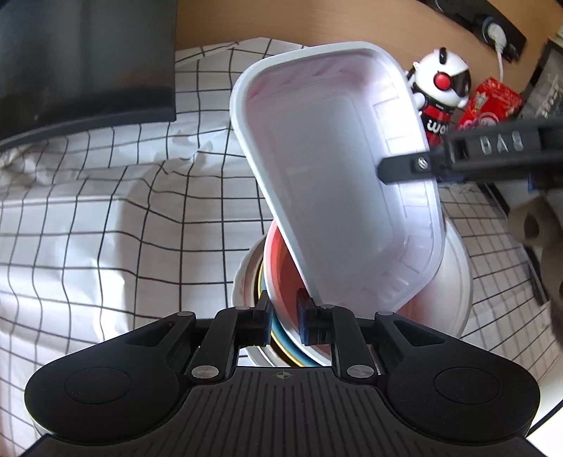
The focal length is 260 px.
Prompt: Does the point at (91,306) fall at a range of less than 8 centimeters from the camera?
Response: no

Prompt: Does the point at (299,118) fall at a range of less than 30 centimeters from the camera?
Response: yes

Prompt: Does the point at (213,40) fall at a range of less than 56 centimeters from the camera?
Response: yes

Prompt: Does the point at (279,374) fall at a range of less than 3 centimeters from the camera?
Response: no

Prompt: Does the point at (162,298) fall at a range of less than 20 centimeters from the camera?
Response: no

